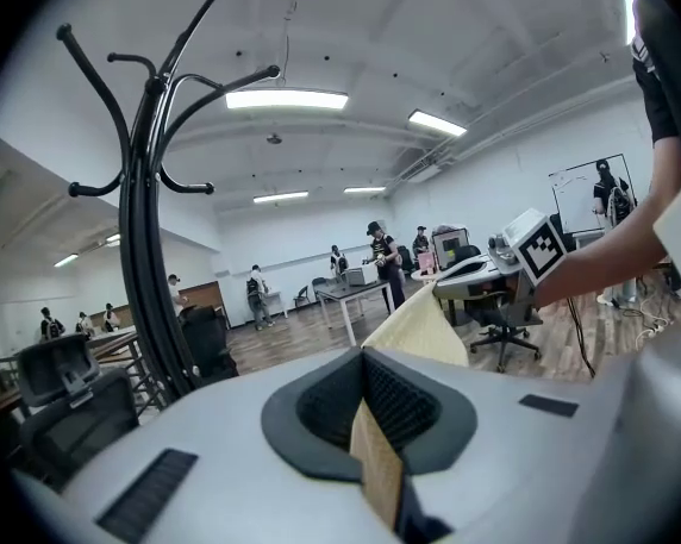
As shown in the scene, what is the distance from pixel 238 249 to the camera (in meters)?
4.623

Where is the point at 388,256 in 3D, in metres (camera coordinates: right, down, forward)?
(0.735, -0.235, 2.660)

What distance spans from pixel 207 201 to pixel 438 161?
5.494m

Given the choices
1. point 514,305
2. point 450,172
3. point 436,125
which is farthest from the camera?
point 450,172

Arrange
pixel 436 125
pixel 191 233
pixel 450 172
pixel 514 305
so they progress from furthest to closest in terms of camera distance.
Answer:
1. pixel 450 172
2. pixel 191 233
3. pixel 436 125
4. pixel 514 305

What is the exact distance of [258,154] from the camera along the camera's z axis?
2.855 meters

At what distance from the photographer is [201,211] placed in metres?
3.355

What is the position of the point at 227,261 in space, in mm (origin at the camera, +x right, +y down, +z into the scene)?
(-3073, -266, 4529)

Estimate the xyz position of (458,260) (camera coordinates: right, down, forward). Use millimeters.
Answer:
(1233, -116, 1637)

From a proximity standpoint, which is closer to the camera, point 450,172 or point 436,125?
point 436,125

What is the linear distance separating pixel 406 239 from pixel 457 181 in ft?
8.312

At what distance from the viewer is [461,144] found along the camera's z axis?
2.866 metres

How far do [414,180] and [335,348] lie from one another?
450.1cm

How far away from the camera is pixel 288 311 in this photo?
515.4cm

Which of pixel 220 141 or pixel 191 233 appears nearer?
pixel 220 141

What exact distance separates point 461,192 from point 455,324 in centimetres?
330.0

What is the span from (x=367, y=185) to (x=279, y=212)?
2719 millimetres

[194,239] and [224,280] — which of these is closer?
[194,239]

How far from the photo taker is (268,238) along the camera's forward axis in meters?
4.893

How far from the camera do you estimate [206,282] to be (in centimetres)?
435.6

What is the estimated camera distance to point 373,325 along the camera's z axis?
286.9 centimetres

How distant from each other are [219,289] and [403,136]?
586.0cm

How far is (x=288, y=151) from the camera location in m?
3.019
